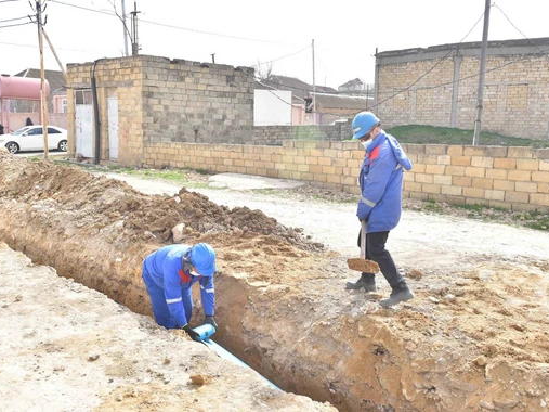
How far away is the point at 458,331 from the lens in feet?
12.3

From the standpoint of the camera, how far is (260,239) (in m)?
6.18

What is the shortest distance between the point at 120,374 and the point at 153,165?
12.3 meters

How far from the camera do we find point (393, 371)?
145 inches

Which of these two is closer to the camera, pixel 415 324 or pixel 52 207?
pixel 415 324

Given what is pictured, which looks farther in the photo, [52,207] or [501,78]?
[501,78]

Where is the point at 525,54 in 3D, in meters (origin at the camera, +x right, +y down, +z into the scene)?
(9.96, -5.99, 19.92)

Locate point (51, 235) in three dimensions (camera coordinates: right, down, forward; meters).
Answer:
(-3.33, 0.44, 7.48)

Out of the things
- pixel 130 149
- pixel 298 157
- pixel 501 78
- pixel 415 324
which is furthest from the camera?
pixel 501 78

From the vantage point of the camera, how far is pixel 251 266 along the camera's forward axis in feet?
17.7

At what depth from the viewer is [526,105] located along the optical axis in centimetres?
2014

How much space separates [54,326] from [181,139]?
12.8 meters

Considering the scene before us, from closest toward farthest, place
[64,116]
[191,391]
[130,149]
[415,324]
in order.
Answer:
1. [191,391]
2. [415,324]
3. [130,149]
4. [64,116]

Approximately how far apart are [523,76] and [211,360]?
66.9ft

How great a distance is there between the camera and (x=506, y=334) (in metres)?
3.67

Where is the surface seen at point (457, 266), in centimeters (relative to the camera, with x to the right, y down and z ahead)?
(192, 63, 526)

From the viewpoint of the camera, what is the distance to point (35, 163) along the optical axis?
1152cm

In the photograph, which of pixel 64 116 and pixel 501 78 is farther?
pixel 64 116

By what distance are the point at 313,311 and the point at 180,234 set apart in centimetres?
244

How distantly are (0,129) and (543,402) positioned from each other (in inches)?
959

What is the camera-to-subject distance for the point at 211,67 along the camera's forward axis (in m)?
16.9

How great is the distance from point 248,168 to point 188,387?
9615 mm

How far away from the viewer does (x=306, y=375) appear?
4129 mm
